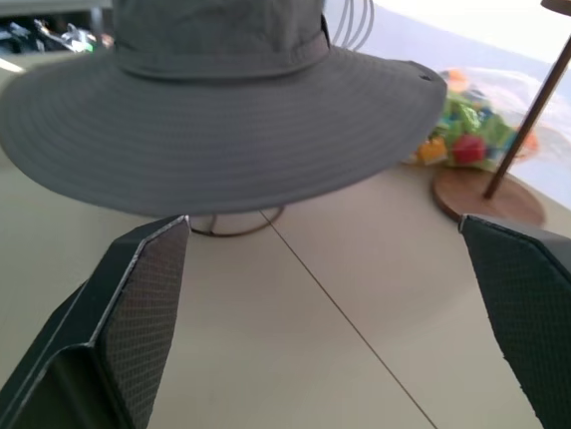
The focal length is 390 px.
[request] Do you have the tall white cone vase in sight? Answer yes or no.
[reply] No.
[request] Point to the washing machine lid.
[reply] No washing machine lid in view.
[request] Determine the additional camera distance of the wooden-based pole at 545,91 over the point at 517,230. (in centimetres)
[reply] 36.3
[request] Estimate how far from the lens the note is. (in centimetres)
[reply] No note visible.
